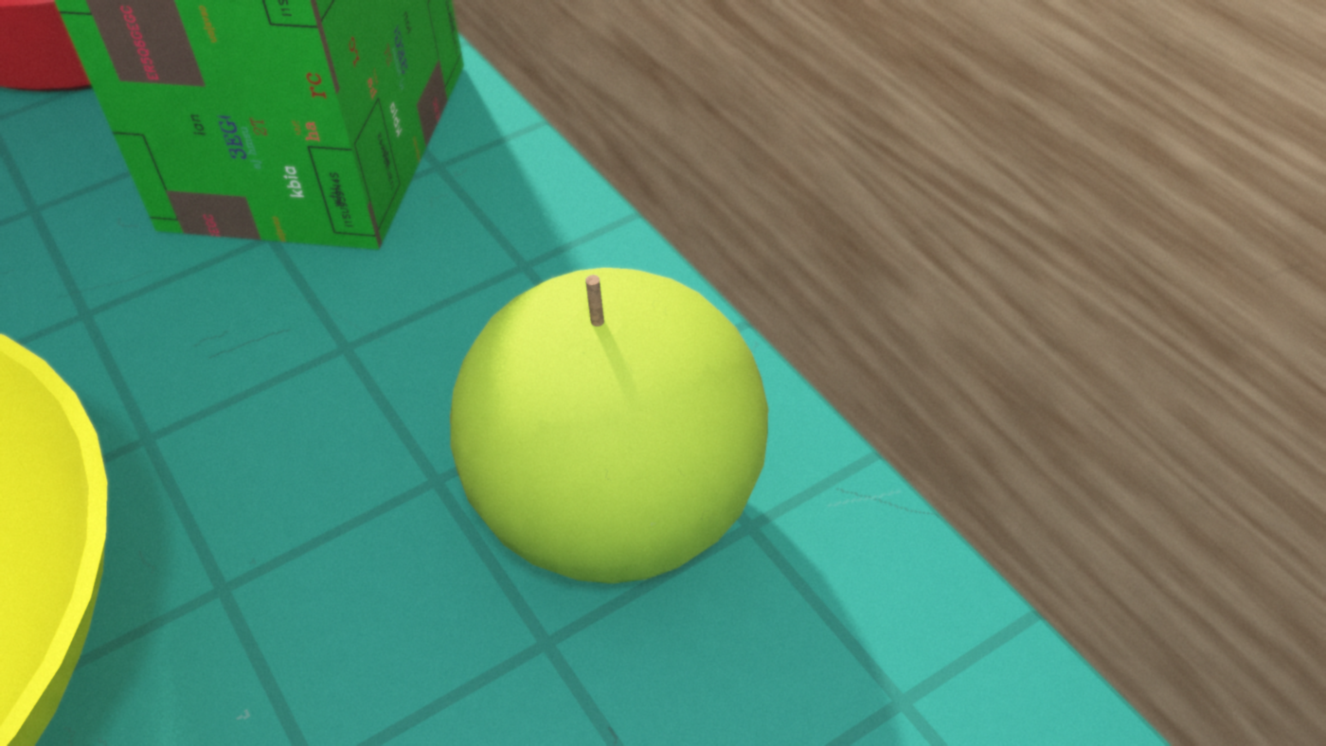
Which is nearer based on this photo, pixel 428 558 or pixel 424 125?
pixel 428 558

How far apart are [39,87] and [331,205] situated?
0.396 feet

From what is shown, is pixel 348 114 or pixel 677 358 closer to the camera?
pixel 677 358

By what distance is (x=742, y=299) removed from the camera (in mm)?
899

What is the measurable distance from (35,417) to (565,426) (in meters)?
0.11

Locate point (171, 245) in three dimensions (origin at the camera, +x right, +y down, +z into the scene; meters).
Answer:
(-0.125, -0.032, 0.338)

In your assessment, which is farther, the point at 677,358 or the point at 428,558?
the point at 428,558

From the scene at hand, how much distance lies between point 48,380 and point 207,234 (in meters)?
0.10

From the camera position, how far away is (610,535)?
9.06 inches

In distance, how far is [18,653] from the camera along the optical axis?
0.819 feet

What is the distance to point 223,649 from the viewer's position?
25.7 centimetres

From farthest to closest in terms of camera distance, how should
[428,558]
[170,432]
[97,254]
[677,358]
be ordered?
[97,254], [170,432], [428,558], [677,358]

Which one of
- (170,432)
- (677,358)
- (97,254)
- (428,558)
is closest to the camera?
(677,358)

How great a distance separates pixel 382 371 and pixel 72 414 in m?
0.08

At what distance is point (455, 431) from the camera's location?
0.24m

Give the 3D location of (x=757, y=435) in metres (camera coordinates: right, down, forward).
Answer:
(0.017, 0.011, 0.242)

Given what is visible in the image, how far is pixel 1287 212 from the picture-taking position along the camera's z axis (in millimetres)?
471

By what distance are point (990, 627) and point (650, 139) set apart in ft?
2.29

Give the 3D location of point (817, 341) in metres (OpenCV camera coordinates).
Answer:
(0.097, -0.020, 0.830)

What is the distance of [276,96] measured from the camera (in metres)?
0.30

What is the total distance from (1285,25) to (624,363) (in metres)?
0.32

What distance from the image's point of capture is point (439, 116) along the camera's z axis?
367mm

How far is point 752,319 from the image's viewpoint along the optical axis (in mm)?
899
